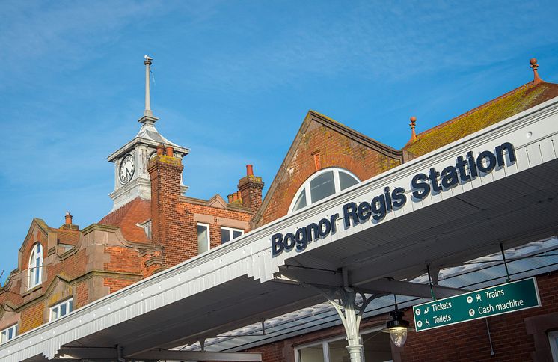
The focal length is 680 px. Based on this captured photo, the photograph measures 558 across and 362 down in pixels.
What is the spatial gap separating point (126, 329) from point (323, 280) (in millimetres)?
5702

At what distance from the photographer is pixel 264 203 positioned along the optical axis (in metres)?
19.7

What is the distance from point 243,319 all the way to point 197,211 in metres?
13.8

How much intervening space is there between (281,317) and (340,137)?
15.9 feet

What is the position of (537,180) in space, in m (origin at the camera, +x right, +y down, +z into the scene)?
(3.04, 0.00, 8.06)

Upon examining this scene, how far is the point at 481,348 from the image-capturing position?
1363cm

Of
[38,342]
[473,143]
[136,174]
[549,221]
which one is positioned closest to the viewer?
[473,143]

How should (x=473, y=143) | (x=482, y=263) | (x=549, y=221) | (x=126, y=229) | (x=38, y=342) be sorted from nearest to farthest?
(x=473, y=143) → (x=549, y=221) → (x=482, y=263) → (x=38, y=342) → (x=126, y=229)

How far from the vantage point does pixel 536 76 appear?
19172mm

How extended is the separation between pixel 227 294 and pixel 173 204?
15315 mm

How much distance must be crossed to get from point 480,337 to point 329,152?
21.2 ft

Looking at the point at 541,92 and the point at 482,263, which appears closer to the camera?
the point at 482,263

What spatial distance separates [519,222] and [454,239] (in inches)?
39.5

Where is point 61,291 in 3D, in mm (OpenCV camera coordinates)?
(-8089, 4107, 25484)

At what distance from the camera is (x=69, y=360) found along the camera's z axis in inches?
652

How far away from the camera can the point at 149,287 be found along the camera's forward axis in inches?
526

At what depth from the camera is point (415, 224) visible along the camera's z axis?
932cm

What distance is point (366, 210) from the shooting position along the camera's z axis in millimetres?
9414

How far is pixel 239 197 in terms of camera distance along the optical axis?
106 feet

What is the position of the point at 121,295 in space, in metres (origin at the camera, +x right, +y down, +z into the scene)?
(-3.24, 2.36, 14.07)

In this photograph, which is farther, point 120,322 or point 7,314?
point 7,314

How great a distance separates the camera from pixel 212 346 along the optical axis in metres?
19.6
